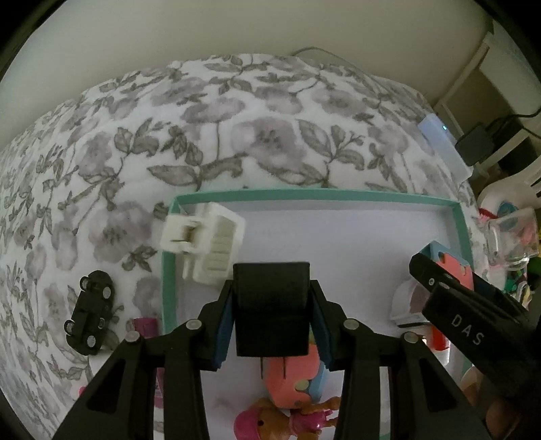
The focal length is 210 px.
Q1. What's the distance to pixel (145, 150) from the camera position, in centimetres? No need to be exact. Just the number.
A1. 18

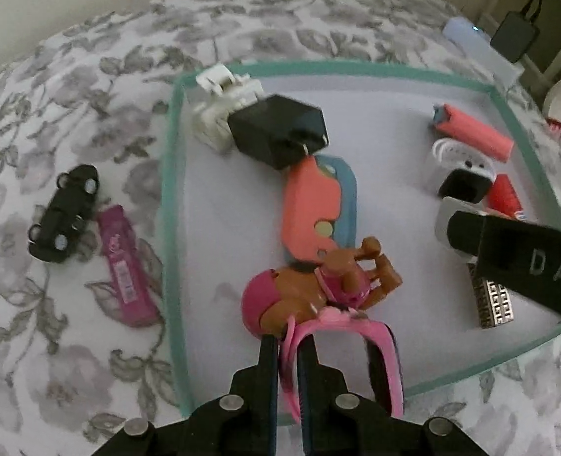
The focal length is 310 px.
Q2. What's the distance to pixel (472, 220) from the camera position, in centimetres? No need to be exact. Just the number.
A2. 12

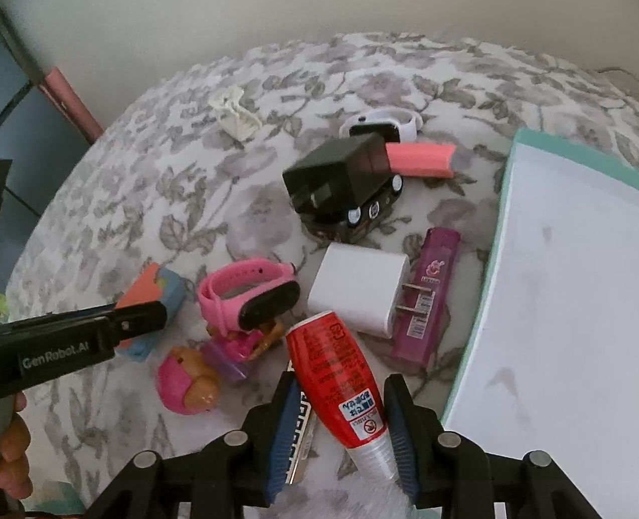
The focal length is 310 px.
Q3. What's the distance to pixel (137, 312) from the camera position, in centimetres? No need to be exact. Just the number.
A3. 16

